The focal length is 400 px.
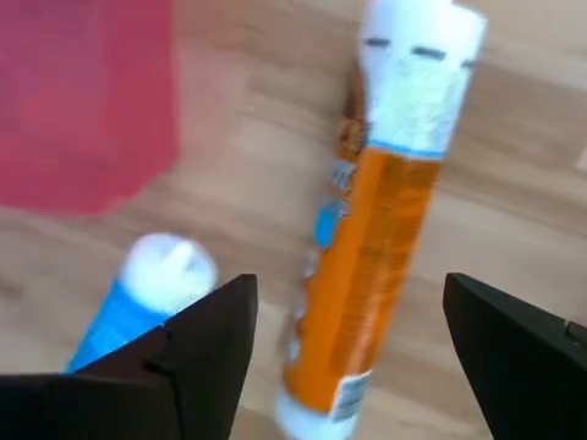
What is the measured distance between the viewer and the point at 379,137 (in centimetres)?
15.5

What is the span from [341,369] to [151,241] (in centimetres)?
11.4

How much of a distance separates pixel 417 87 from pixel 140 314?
0.169 meters

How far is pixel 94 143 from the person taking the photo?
0.237m

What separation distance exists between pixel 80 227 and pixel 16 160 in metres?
0.055

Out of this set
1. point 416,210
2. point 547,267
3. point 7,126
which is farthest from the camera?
point 7,126

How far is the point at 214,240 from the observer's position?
0.236 m

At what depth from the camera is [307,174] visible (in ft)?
0.695

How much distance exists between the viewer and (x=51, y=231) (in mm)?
262

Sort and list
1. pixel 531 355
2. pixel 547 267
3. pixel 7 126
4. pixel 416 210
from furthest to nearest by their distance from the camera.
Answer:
pixel 7 126
pixel 547 267
pixel 416 210
pixel 531 355

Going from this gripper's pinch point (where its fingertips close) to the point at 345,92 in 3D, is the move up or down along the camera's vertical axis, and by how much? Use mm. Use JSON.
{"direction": "up", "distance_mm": 82}

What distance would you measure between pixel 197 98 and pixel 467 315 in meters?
0.178

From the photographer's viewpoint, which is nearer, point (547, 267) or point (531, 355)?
point (531, 355)

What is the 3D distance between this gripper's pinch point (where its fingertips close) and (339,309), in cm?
7.4

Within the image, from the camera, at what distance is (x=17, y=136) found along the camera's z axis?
0.812ft

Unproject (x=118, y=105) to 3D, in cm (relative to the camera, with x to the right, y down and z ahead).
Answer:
(-9.7, -6.4, 22.6)

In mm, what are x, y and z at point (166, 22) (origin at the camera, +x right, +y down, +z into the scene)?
(-65, -102, 207)

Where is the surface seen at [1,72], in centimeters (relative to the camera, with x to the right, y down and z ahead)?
(-16.8, -8.5, 23.8)

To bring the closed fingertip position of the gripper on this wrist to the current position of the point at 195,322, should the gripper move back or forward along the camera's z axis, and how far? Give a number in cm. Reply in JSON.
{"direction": "back", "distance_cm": 3.3}

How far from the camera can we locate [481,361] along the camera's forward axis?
0.085 metres

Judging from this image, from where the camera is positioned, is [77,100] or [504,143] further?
[77,100]

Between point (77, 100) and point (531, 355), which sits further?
point (77, 100)

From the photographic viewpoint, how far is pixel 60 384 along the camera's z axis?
37 millimetres

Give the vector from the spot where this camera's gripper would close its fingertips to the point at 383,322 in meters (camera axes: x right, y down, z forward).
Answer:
(0.024, 0.029, 0.074)

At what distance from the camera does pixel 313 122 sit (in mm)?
204

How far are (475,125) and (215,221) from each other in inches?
5.84

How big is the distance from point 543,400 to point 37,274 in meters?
0.300
